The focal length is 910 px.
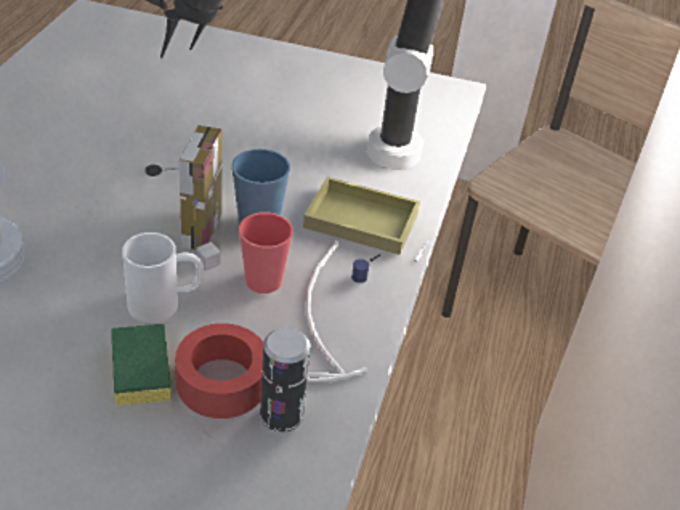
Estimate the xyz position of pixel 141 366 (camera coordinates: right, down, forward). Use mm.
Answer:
(-245, 138, 1111)

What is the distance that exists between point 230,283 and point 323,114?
467mm

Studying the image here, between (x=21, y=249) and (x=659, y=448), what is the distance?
33.80 inches

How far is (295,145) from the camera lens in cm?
154.5

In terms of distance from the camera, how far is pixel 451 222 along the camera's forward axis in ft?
9.579

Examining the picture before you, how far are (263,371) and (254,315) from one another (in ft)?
0.673

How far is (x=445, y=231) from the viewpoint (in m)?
2.881

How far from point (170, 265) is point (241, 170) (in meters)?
0.231

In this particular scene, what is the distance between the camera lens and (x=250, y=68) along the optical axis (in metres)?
1.721

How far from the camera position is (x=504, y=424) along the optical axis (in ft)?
7.651

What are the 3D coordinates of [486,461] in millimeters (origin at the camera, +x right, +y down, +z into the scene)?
(356, 502, 2242)

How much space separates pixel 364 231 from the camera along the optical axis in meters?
1.351

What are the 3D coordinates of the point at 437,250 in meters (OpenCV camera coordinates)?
(0.296, -0.013, 2.808)

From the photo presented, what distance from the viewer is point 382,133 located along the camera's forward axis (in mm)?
1506

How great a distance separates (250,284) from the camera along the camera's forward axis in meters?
1.264

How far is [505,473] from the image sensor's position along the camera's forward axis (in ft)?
7.281
